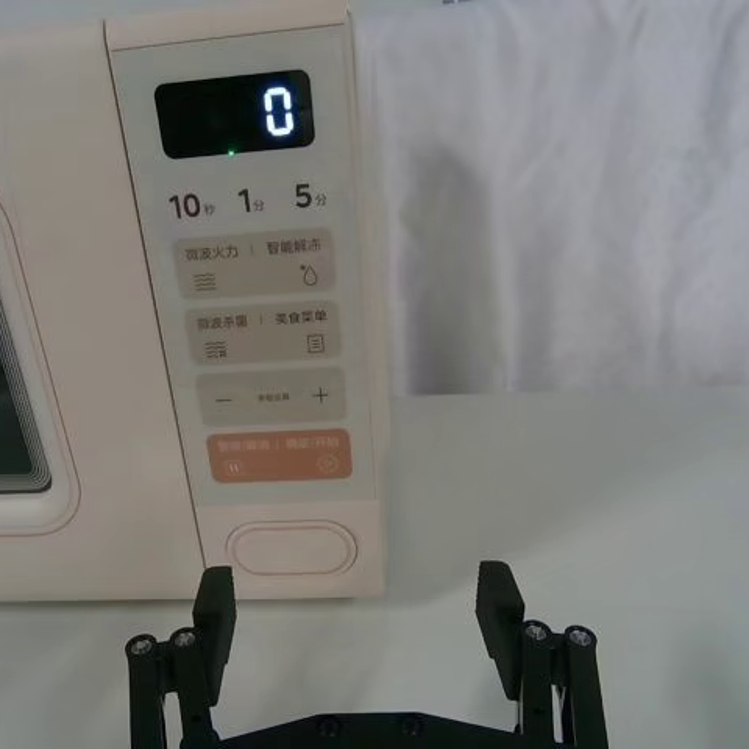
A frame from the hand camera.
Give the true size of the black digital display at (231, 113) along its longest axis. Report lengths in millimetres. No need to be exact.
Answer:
around 51 mm
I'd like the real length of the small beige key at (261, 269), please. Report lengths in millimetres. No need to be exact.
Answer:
around 57 mm
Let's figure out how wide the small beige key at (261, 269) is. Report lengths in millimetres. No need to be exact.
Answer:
around 23 mm
